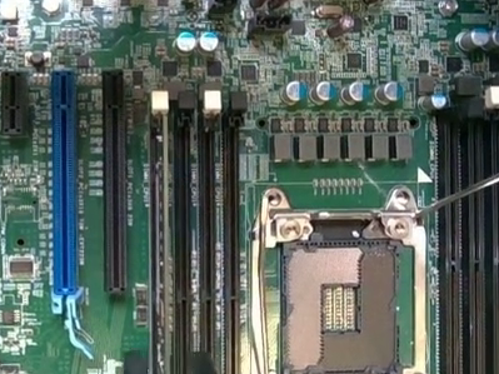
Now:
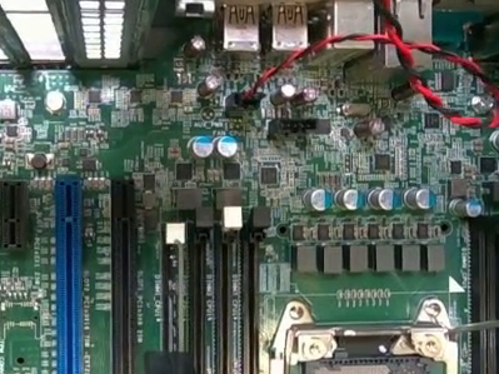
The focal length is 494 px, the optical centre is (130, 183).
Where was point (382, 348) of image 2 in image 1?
[354, 233]
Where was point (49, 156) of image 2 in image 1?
[46, 55]
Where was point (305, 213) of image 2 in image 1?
[282, 107]
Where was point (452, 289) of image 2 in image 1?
[420, 179]
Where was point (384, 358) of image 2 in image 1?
[357, 241]
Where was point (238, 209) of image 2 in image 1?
[217, 93]
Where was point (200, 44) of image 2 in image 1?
out of view
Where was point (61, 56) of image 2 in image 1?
out of view
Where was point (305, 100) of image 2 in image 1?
out of view
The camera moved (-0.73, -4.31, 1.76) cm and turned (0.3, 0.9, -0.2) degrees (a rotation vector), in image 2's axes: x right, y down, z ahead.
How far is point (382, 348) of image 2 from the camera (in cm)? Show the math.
Match in image 1: (354, 233)
Lens distortion: small
Corrected for the turn = (354, 233) rotated by (-0.3, -0.9, 0.2) degrees = (345, 236)
Shift in y = 236 − 348 = -112 px
Pixels from centre = 236 − 183 = 53 px
Depth = (focal length × move down − pixels from centre × move ahead) ÷ shift = (494 × (-4.31) − 53 × 1.76) ÷ (-112) = (-2129.14 − 93.28) ÷ (-112) = -2222.42 ÷ (-112) = 19.8 cm
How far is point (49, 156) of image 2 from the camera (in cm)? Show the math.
Match in image 1: (46, 55)
Lens distortion: small
Corrected for the turn = (46, 55) rotated by (-0.3, -0.9, 0.2) degrees = (39, 57)
Shift in y = 57 − 156 = -99 px
Pixels from centre = 57 − 183 = -126 px
Depth = (focal length × move down − pixels from centre × move ahead) ÷ shift = (494 × (-4.31) − (-126) × 1.76) ÷ (-99) = (-2129.14 − (-221.76)) ÷ (-99) = -1907.38 ÷ (-99) = 19.3 cm
